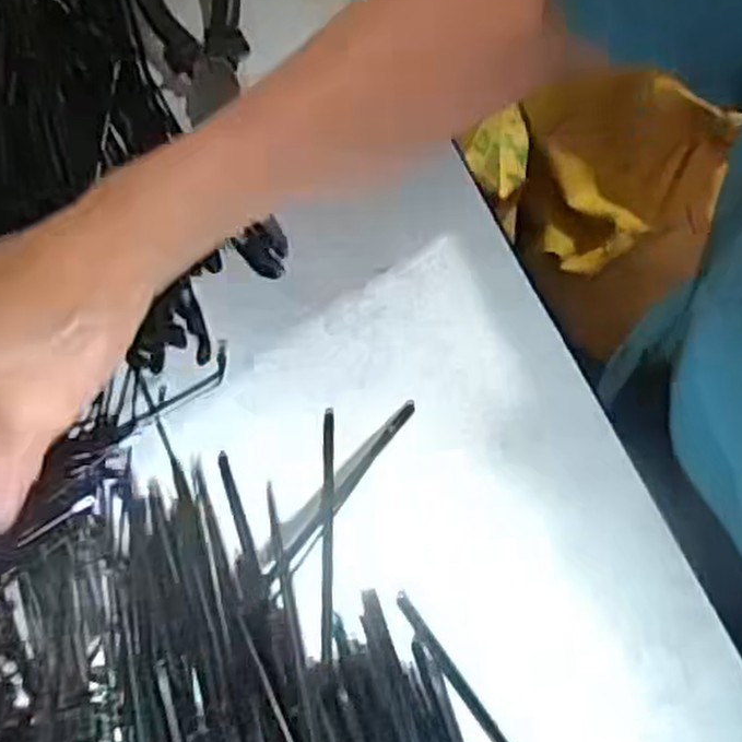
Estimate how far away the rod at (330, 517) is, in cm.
32.4
